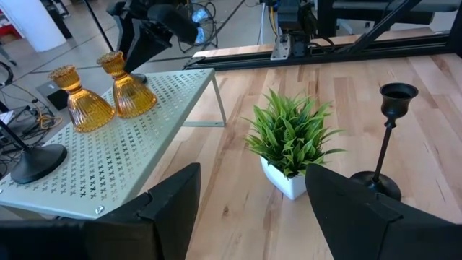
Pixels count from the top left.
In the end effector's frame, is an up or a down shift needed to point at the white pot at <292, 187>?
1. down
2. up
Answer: 1
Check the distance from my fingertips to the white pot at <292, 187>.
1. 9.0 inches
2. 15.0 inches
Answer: 1
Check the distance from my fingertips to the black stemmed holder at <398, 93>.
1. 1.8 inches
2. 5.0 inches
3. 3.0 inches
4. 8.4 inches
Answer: 4
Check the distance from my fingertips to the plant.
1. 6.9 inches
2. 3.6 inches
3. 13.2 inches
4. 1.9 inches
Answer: 1
